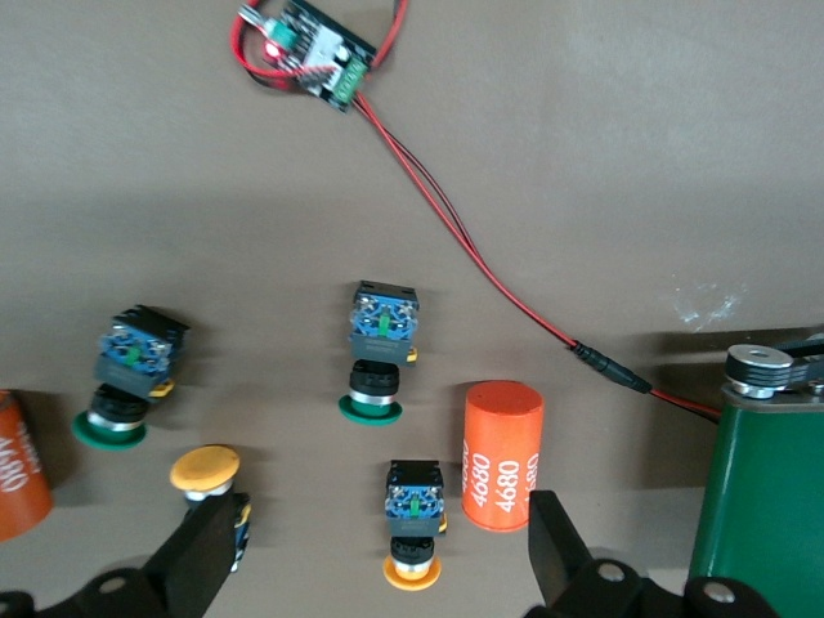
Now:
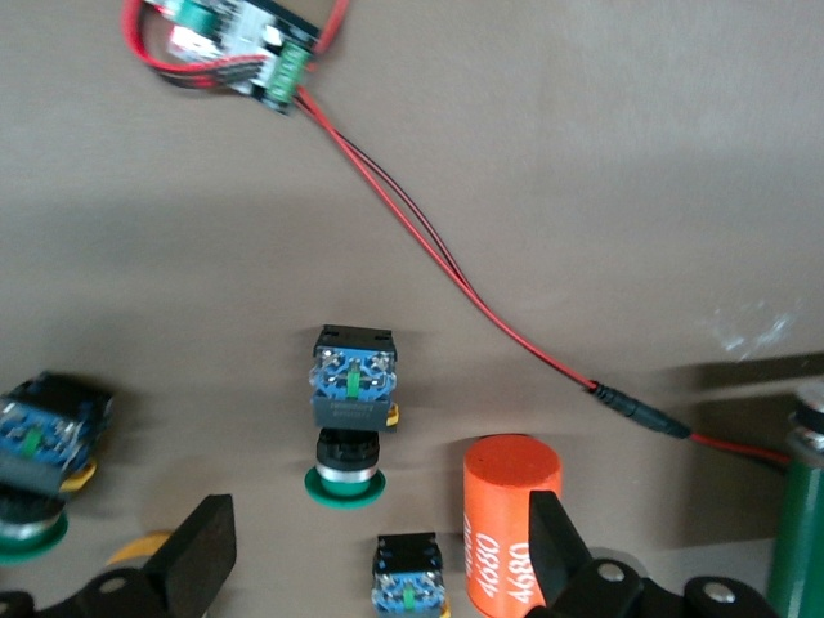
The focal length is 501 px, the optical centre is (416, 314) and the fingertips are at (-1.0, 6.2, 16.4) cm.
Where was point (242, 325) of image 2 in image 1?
[297, 276]
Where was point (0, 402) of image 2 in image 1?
[111, 321]
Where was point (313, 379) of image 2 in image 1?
[353, 319]
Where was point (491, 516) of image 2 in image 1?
[485, 439]
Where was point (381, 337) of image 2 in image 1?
[407, 292]
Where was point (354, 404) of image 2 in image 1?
[383, 341]
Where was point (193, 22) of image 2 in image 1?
[282, 39]
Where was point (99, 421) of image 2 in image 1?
[179, 346]
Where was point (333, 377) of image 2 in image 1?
[368, 319]
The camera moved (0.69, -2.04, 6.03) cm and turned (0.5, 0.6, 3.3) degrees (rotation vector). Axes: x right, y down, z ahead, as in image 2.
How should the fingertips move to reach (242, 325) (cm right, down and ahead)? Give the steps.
Match in image 1: (297, 276)
Lens distortion: small
Without the rotation = (297, 276) rotated by (-0.5, -0.6, -3.3) degrees = (290, 287)
Disparity in x = 290 − 242 = 48 px
Pixels from centre = 290 − 416 = -126 px
Depth = (focal length × move right − pixels from centre × move ahead) / disparity = (501 × 0.69 − (-126) × 6.03) / 48 = (345.69 − (-759.78)) / 48 = 1105.47 / 48 = 23.0 cm
Right of the camera = (x − centre x) × depth / focal length = (242 − 416) × 23.0 / 501 = -8.0 cm
Down from the camera = (y − centre y) × depth / focal length = (325 − 314) × 23.0 / 501 = 0.5 cm
Offset = (right, down, depth) − fingertips = (-8.0, 0.5, 23.0) − (-1.0, 6.2, 16.4) = (-7.0, -5.7, 6.6) cm
Between the fingers? no
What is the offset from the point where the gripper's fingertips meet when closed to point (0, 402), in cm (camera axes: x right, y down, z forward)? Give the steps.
Match in image 1: (111, 321)
Lens distortion: small
Without the rotation = (111, 321) rotated by (-0.5, -0.6, -3.3) degrees = (105, 343)
Disparity in x = 105 − 0 = 105 px
Pixels from centre = 105 − 416 = -311 px
Depth = (focal length × move right − pixels from centre × move ahead) / disparity = (501 × 0.69 − (-311) × 6.03) / 105 = (345.69 − (-1875.33)) / 105 = 2221.02 / 105 = 21.2 cm
Right of the camera ≈ -17.8 cm
Down from the camera ≈ 3.8 cm
Offset = (right, down, depth) − fingertips = (-17.8, 3.8, 21.2) − (-1.0, 6.2, 16.4) = (-16.8, -2.4, 4.8) cm
Between the fingers? no
